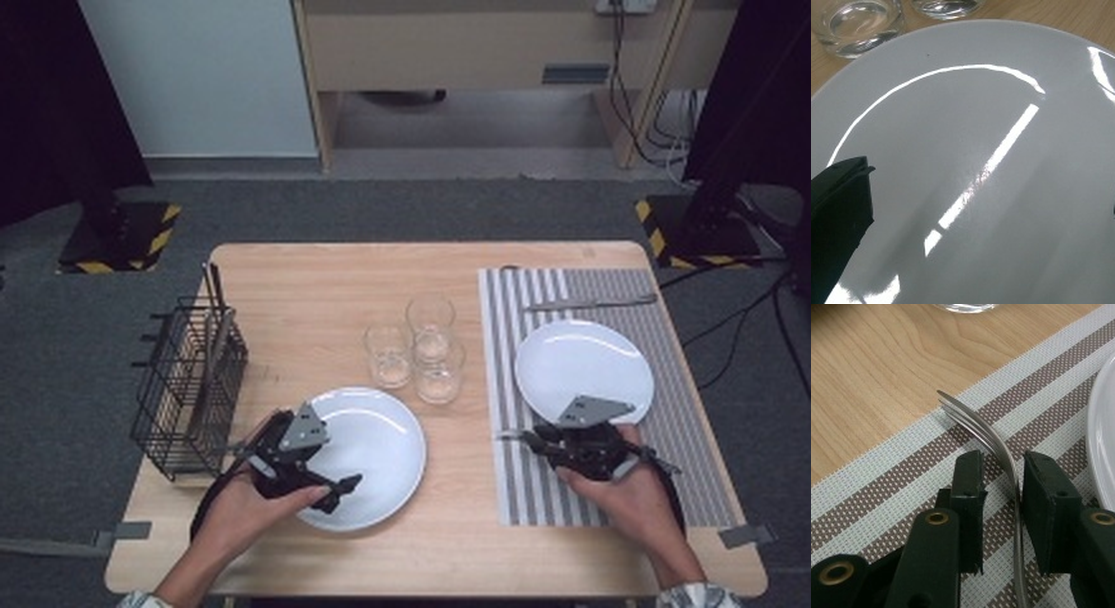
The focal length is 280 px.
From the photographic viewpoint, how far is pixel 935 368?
158 millimetres

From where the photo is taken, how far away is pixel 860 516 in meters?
0.116

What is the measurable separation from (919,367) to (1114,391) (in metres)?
0.103

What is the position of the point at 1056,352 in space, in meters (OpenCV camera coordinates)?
(0.056, -0.062, 0.163)

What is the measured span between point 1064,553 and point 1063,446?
68 mm

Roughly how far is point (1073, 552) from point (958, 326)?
6.06 inches

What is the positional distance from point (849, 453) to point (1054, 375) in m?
0.115

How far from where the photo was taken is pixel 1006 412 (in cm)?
14.1

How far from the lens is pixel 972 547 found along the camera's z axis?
0.075 meters

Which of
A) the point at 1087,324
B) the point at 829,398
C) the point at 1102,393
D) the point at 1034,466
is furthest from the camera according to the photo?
the point at 1087,324

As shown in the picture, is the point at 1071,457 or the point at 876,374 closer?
the point at 1071,457

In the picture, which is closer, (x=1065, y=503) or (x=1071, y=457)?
(x=1065, y=503)

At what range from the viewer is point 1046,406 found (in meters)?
0.142

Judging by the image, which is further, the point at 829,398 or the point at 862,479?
the point at 829,398

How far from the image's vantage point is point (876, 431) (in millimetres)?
137

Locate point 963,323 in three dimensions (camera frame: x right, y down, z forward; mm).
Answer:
(0, -85, 178)

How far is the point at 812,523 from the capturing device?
115 mm

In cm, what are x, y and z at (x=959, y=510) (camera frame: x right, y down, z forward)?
(-0.1, 1.4, 7.2)

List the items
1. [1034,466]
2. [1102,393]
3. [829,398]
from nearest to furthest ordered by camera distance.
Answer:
[1034,466], [1102,393], [829,398]

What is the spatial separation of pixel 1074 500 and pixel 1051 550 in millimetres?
15

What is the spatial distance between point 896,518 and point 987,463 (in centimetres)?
4.3

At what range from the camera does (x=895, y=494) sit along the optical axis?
0.120 meters

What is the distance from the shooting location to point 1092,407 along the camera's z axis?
0.117 meters
